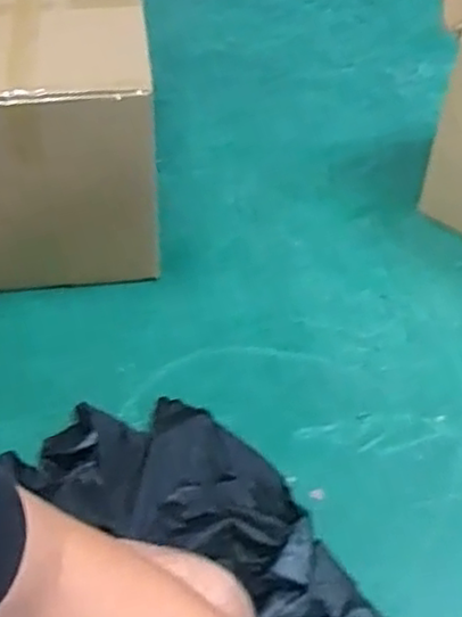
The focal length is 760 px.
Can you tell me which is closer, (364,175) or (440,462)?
(440,462)

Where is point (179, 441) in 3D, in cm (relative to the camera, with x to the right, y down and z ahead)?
(-7.7, 18.9, 113.1)

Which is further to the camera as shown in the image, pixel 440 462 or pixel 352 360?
pixel 352 360

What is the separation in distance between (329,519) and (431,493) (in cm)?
15.2

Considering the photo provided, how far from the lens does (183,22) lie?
1974 millimetres

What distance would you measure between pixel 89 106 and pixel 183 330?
1.365 feet

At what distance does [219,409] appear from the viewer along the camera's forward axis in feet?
3.986

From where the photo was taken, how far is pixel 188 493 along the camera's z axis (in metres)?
1.084

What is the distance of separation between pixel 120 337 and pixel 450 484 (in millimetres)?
563

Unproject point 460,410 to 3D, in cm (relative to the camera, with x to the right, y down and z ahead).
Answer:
(35.3, 15.2, 122.8)

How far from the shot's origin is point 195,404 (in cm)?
122.2

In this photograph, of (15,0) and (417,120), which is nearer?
(15,0)

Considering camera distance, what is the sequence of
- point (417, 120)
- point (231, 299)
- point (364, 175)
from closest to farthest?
point (231, 299), point (364, 175), point (417, 120)

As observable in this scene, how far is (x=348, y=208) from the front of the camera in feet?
5.055

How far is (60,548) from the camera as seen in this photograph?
0.431 meters

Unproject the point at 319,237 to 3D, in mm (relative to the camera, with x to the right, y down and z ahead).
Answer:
(172, -143, 1494)

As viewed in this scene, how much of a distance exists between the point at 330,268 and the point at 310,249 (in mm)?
64

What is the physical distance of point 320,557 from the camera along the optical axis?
1042 millimetres

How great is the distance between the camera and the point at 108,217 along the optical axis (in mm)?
1285

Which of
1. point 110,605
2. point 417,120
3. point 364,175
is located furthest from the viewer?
point 417,120

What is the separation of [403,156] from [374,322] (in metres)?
0.478

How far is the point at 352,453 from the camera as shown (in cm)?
116.4

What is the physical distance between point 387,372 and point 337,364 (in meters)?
0.081
